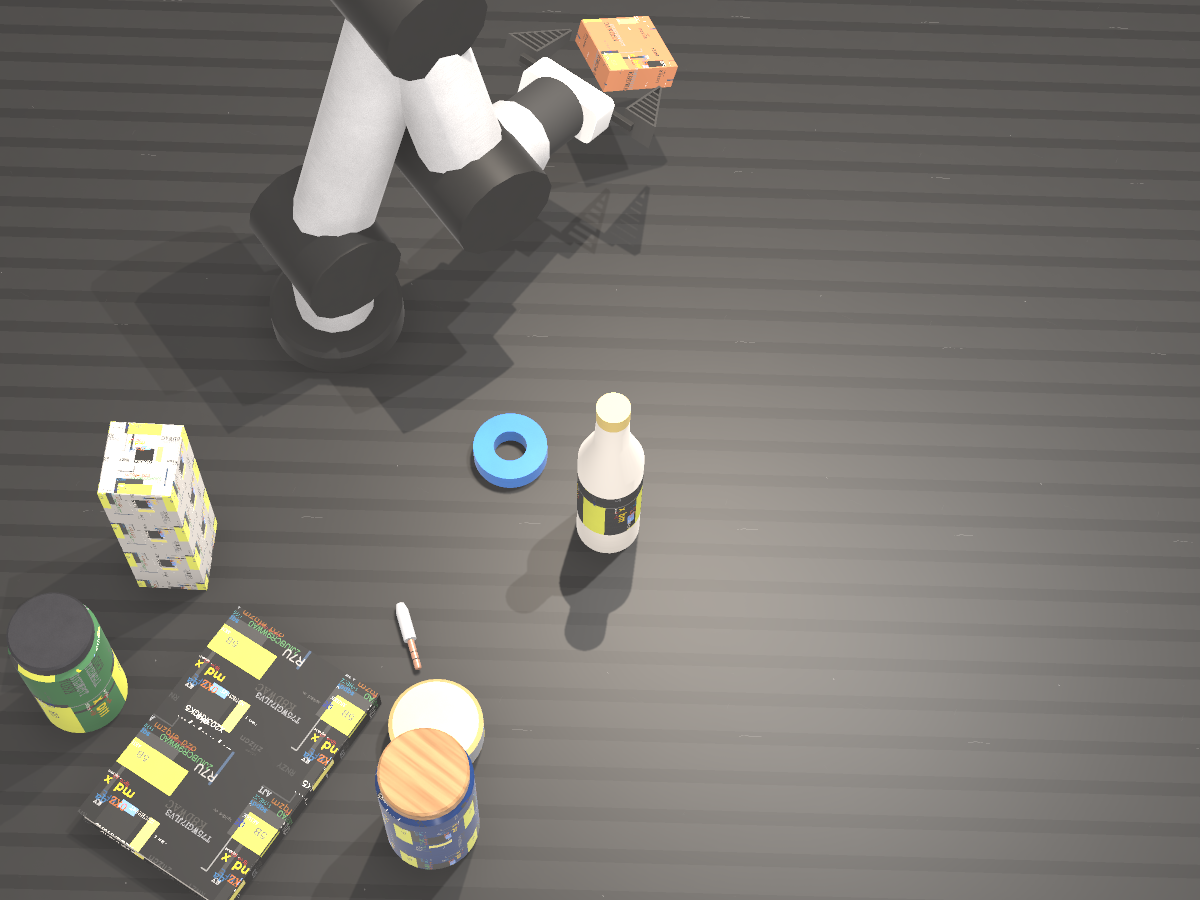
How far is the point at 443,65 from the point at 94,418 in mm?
537

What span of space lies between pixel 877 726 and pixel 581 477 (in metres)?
0.354

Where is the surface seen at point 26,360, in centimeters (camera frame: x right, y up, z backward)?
(-56.9, 8.9, -200.8)

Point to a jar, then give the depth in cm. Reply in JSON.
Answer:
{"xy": [66, 662], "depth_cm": 169.9}

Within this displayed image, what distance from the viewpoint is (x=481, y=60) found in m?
2.192

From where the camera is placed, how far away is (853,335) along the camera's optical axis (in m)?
2.038

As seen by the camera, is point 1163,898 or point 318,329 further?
point 318,329

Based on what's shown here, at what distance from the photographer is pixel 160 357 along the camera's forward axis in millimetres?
2012

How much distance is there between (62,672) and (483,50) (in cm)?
85.7

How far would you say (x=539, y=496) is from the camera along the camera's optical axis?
1.948 m

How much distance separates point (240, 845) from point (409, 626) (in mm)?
252

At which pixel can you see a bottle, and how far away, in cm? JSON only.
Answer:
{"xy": [610, 479], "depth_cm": 179.2}

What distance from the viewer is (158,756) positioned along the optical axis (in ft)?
5.888

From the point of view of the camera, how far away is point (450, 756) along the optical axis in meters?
1.668

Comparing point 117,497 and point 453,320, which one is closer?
point 117,497

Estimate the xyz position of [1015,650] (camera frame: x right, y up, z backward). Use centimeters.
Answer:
(38.6, -18.6, -188.2)

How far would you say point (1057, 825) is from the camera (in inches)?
71.04

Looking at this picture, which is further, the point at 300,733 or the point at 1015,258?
the point at 1015,258

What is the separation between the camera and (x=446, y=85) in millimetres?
1725
